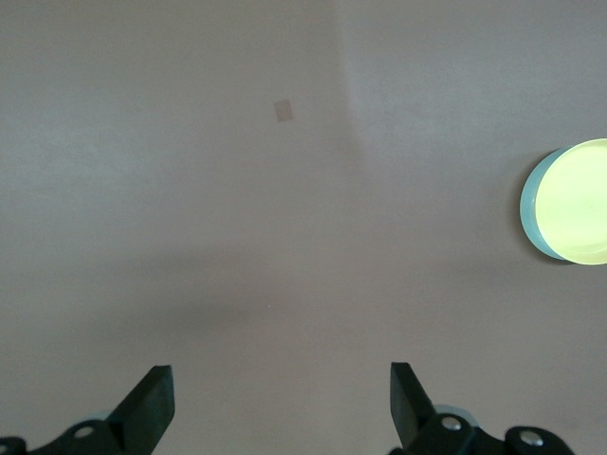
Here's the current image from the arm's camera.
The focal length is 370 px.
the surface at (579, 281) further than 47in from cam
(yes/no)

No.

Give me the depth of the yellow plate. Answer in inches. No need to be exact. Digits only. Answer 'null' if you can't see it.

22

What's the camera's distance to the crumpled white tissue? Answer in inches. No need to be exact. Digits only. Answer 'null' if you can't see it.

null

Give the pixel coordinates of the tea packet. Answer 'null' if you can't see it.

null

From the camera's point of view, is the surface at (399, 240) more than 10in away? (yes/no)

Yes.

